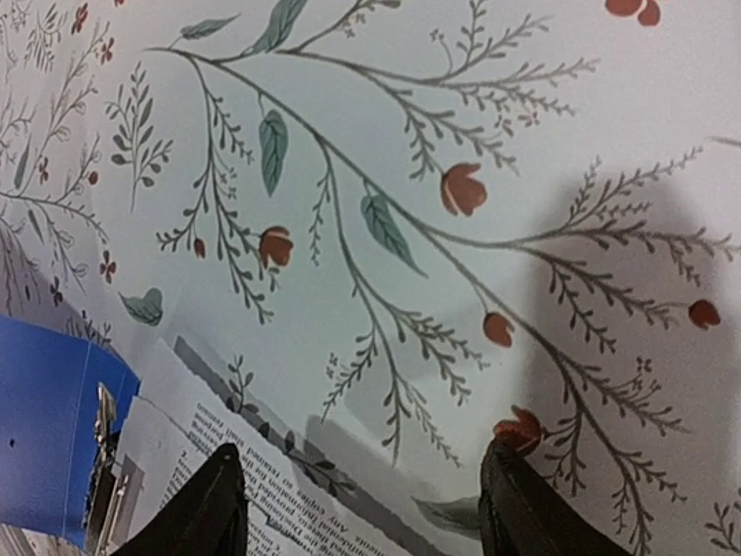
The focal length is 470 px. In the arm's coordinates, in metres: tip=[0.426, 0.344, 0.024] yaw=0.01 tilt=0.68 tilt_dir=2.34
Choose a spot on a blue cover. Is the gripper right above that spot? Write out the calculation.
Blue cover: pixel (4, 387)
Where the gripper would land: (394, 439)
Offset right in the image ≈ -0.164 m
Offset up in the image ≈ -0.011 m (measured parallel to the ground, though from here the point appears above the landing spot)
Image right, in the arm's axes = (cos(yaw), sin(yaw)) = (cos(0.01), sin(0.01)) = (1.000, 0.010)
Image up, in the arm's axes = (-sin(yaw), cos(yaw)) = (-0.010, 1.000)
Move = offset right × image right + offset up × image up = -0.164 × (1.000, 0.010) + (-0.011) × (-0.010, 1.000) = (-0.164, -0.013) m
Goal = tip + move = (0.426, 0.344) + (-0.164, -0.013) = (0.262, 0.331) m
Distance to move = √((-0.164)² + (-0.013)²) = 0.165 m
Lined up (within 0.02 m)? 0.165 ≥ 0.02, so no
